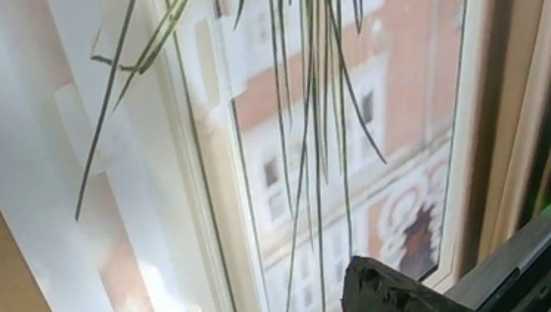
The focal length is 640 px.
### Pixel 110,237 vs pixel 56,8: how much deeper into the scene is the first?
38 mm

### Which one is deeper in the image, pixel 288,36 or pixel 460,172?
pixel 460,172

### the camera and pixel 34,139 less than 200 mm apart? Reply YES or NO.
YES

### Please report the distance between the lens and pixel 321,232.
236 mm

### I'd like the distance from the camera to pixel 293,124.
198 mm

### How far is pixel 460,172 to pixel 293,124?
115 mm

